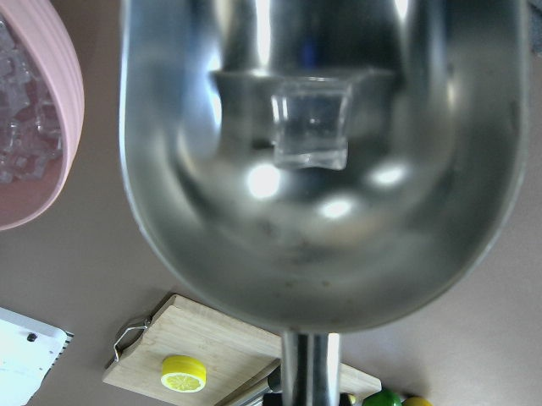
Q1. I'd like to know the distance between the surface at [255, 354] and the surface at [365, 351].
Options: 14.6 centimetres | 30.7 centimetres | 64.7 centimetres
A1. 14.6 centimetres

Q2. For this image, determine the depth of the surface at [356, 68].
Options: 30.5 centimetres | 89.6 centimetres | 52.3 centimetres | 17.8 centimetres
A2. 17.8 centimetres

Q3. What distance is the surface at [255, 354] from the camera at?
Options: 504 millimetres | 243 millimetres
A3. 504 millimetres

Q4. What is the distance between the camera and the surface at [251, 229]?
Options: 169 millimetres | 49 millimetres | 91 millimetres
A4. 169 millimetres

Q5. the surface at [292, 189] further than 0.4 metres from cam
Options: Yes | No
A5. No

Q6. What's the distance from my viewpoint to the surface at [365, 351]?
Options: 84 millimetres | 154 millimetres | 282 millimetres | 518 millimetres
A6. 518 millimetres

